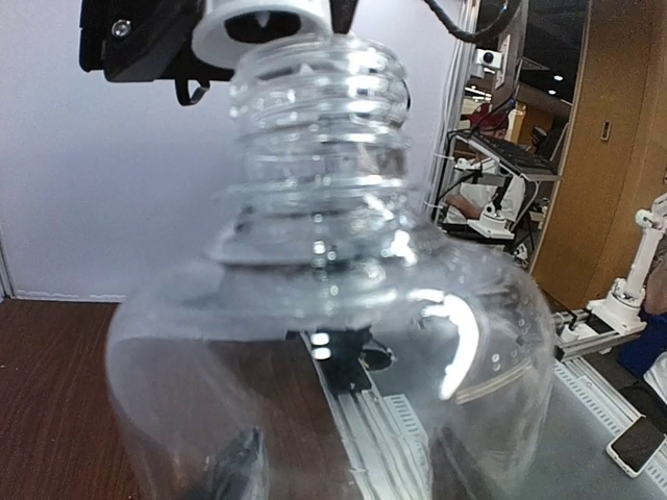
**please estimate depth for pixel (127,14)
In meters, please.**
Close to 0.083 m.

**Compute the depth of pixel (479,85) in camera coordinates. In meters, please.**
The depth is 0.686 m.

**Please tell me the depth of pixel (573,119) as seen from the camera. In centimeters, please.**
Roughly 227.7 cm.

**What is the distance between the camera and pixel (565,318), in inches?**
Close to 29.9 in.

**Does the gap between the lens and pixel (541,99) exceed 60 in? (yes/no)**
Yes

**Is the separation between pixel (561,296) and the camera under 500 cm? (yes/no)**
Yes

